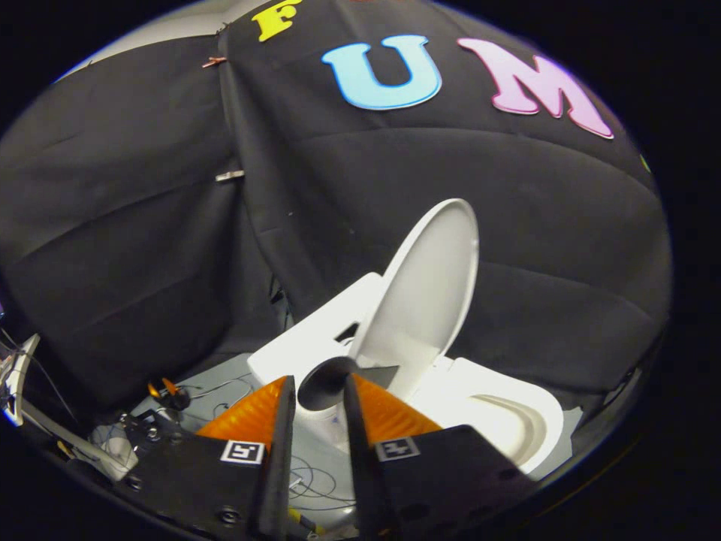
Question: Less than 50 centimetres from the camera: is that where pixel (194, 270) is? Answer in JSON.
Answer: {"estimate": false}

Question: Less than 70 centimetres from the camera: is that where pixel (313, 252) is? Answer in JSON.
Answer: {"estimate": false}

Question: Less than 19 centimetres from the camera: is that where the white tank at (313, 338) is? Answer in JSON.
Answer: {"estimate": false}

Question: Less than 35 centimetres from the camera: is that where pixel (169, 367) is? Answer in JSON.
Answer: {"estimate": false}

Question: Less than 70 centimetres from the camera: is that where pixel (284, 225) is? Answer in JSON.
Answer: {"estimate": false}

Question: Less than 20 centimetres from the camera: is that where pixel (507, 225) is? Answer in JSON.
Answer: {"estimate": false}

